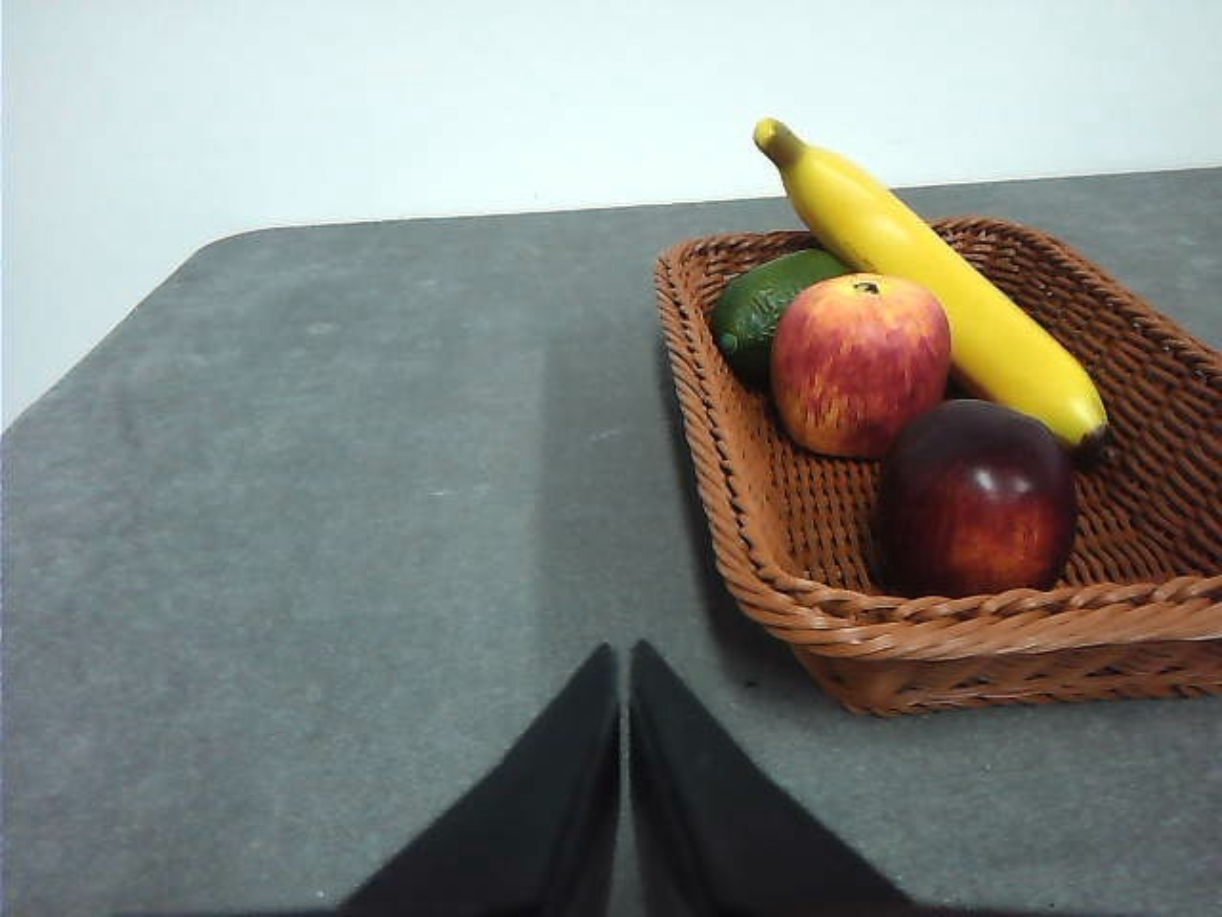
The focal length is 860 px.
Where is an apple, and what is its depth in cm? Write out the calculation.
Pixel: (863, 339)
Edges: (860, 274), (860, 457)
Apparent size = 457 − 274 = 183 px
Physical size ≈ 7.2 cm
Distance from the camera = focal length × physical size / apparent size = 860 × 7.2 / 183 = 33.8 cm
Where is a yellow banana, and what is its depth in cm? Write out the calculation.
Pixel: (1012, 363)
Edges: (757, 124), (1099, 446)
Apparent size = √((1099 − 757)² + (446 − 124)²) = 470 px
Physical size ≈ 19.7 cm
Distance from the camera = focal length × physical size / apparent size = 860 × 19.7 / 470 = 36.0 cm
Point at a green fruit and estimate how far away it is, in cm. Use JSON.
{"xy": [753, 300], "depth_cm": 39.1}
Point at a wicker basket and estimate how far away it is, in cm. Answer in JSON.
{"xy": [1127, 625], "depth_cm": 20.6}
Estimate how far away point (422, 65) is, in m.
0.644
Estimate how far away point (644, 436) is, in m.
0.404
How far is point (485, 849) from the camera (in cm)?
7.4
